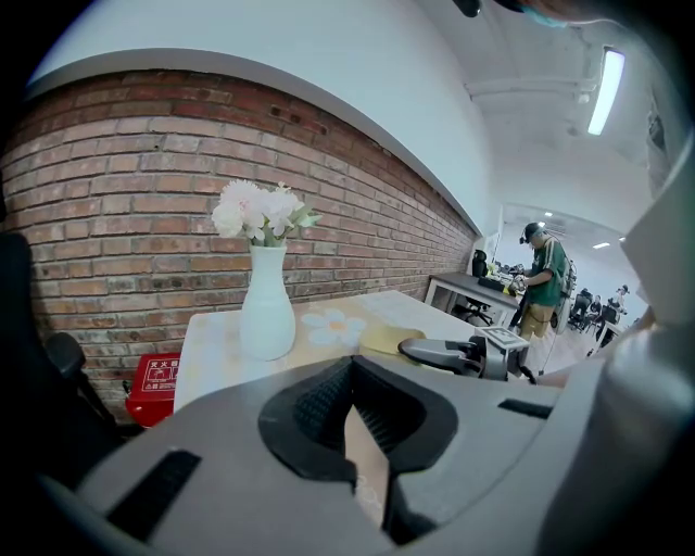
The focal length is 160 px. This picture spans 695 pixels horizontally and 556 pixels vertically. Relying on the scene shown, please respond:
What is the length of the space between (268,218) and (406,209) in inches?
38.42

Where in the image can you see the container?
(384, 339)

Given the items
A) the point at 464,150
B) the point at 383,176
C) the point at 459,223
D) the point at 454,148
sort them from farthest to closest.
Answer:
the point at 459,223, the point at 464,150, the point at 454,148, the point at 383,176

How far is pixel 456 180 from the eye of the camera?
3.447ft

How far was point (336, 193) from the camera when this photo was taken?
25.37 inches

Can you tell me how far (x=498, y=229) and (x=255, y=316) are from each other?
13.330ft

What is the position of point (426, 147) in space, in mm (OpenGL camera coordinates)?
(428, 713, -713)

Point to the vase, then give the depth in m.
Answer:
[267,310], 0.252 m

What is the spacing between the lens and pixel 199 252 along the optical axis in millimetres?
405

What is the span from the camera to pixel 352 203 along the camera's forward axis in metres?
0.710

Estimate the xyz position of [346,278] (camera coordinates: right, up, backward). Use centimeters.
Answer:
(-0.6, -0.9, -82.4)

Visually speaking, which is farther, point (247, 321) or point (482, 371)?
point (247, 321)

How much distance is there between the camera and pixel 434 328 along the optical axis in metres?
0.484

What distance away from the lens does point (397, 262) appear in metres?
1.072

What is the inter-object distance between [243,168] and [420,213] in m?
1.094

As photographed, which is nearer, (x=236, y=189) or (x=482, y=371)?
(x=482, y=371)

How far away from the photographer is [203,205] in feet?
1.234

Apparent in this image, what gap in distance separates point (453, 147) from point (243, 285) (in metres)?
1.571

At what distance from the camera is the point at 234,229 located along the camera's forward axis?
0.175 metres
